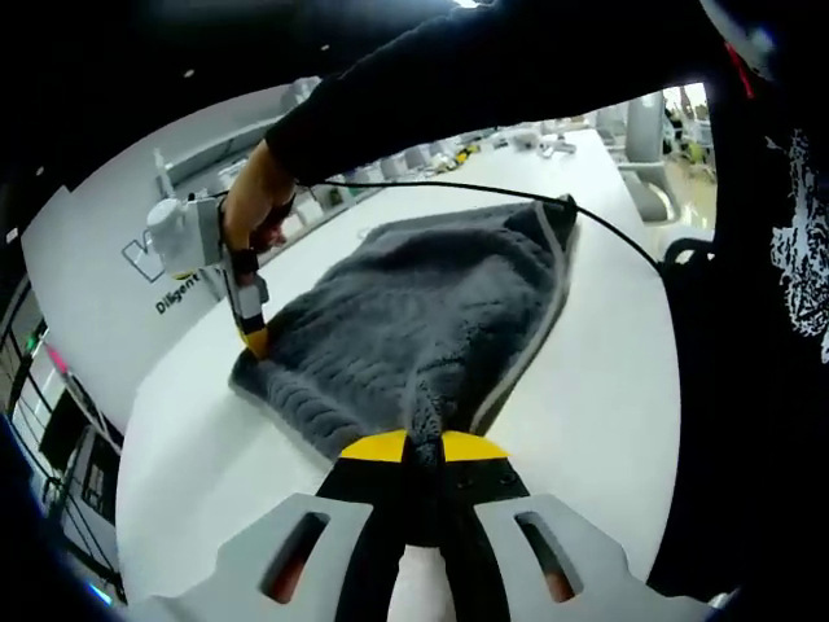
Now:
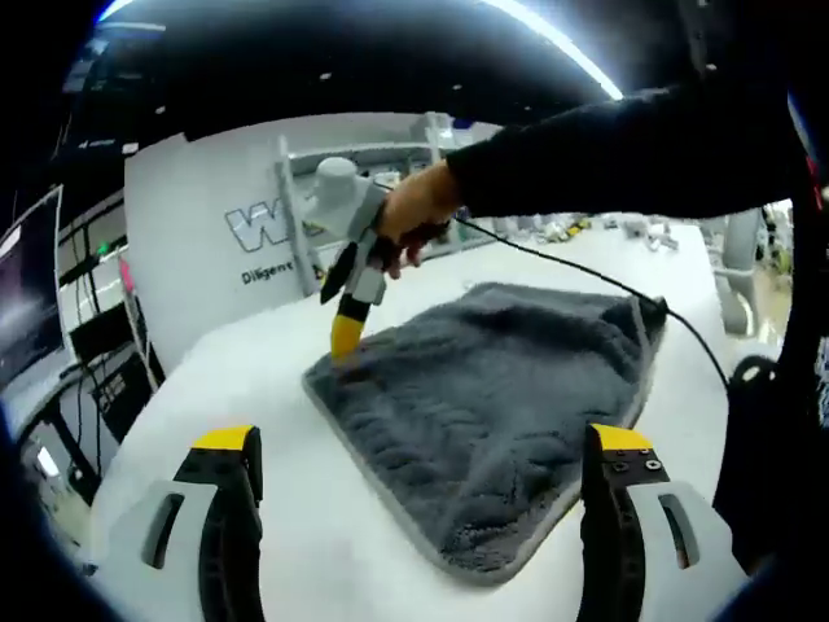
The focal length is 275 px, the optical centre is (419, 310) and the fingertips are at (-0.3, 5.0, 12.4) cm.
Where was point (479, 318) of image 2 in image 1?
[379, 262]
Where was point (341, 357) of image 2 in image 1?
[257, 346]
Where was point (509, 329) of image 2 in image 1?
[411, 264]
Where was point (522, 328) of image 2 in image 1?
[423, 258]
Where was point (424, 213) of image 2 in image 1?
[263, 202]
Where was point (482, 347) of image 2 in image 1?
[387, 291]
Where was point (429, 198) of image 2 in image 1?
[259, 187]
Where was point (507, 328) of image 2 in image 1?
[408, 263]
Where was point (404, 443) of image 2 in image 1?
[333, 409]
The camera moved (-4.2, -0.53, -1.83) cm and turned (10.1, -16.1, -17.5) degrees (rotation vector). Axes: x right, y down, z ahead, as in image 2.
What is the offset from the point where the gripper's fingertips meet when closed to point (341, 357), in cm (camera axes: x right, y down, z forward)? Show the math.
Match in image 1: (257, 346)
Lens distortion: too large to triangulate
Depth by eye ≈ 33.5 cm
Right of the camera ≈ -9.9 cm
Down from the camera ≈ 5.9 cm
From the fingertips = (right, down, depth) - fingertips = (-9.9, 5.9, 33.5) - (-0.3, 5.0, 12.4) = (-9.6, 0.9, 21.1) cm
Between the fingers? no
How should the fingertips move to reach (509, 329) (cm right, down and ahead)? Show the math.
Match in image 1: (411, 264)
Lens distortion: too large to triangulate
Depth by eye ≈ 31.2 cm
Right of the camera ≈ 10.6 cm
Down from the camera ≈ 2.3 cm
From the fingertips = (right, down, depth) - fingertips = (10.6, 2.3, 31.2) - (-0.3, 5.0, 12.4) = (10.9, -2.7, 18.8) cm
Between the fingers? no
